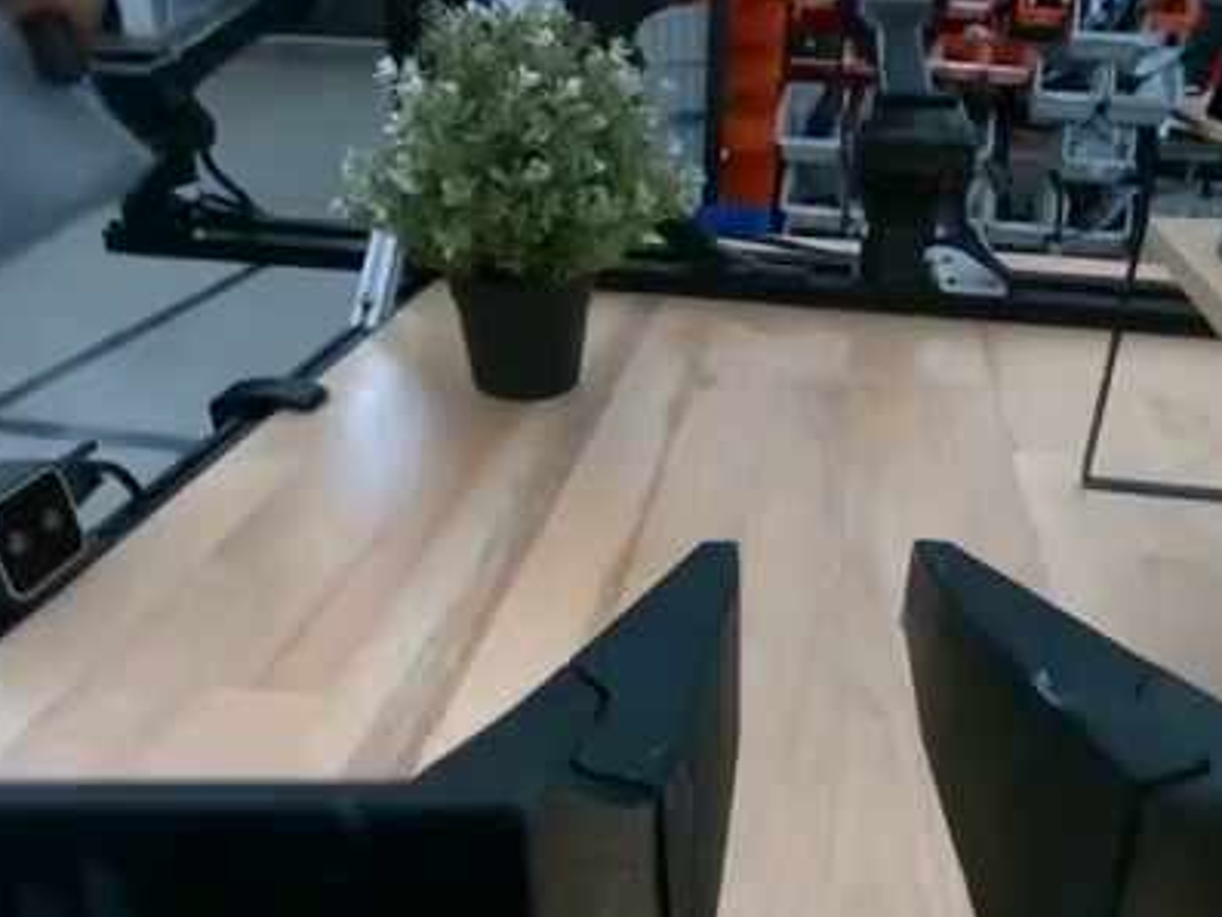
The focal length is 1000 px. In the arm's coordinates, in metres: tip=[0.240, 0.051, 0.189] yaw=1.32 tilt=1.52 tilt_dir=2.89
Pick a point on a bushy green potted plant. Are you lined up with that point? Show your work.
Bushy green potted plant: pixel (515, 158)
Where the gripper would land if it went straight down: below the picture
Offset right in the picture ≈ -0.114 m
Offset up in the picture ≈ 0.421 m
Picture right, in the arm's axes = (cos(yaw), sin(yaw)) = (cos(1.32), sin(1.32)) = (0.248, 0.969)
Picture up, in the arm's axes = (-sin(yaw), cos(yaw)) = (-0.969, 0.248)
Move = offset right × picture right + offset up × picture up = -0.114 × (0.248, 0.969) + 0.421 × (-0.969, 0.248) = (-0.436, -0.006) m
New position = tip + move = (0.240, 0.051) + (-0.436, -0.006) = (-0.196, 0.045) m
Length of the move = √((-0.436)² + (-0.006)²) = 0.436 m
Lined up (within 0.02 m)? 0.436 ≥ 0.02, so no
